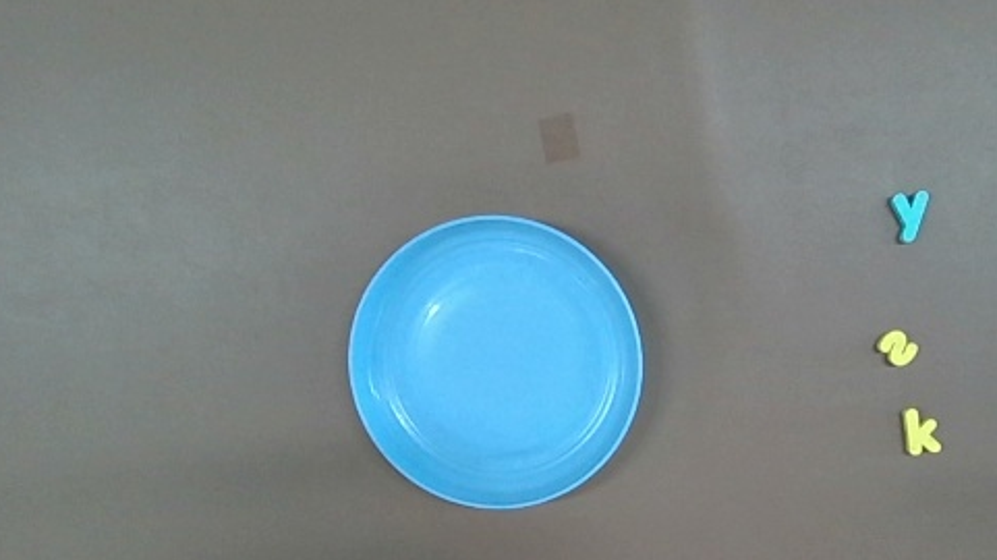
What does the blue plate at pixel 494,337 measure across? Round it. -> 20 centimetres
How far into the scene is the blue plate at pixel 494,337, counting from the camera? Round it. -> 55 centimetres
